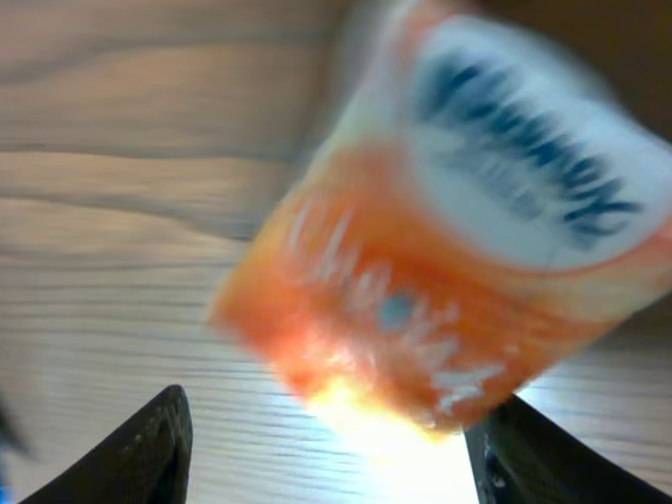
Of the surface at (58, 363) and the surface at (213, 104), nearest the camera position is the surface at (213, 104).
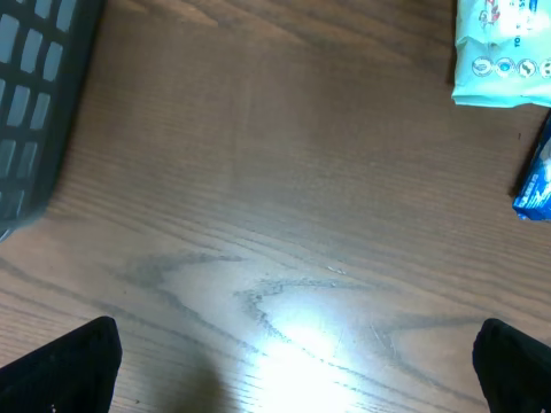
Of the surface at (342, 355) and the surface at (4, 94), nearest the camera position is the surface at (4, 94).
